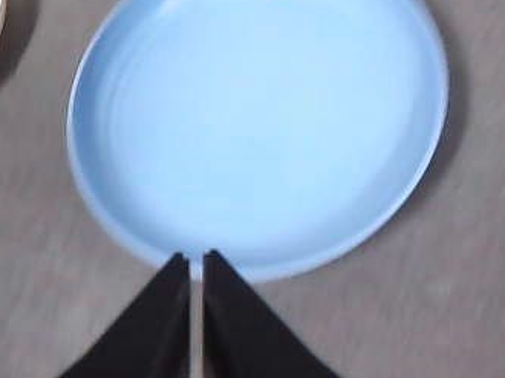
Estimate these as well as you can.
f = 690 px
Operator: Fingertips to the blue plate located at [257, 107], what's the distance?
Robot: Around 25.8 centimetres to the blue plate.
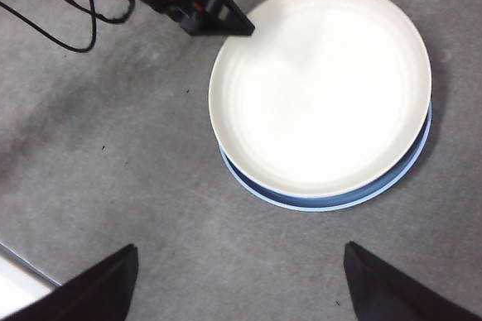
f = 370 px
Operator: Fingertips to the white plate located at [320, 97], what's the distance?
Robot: Around 27.4 centimetres to the white plate located at [320, 97].
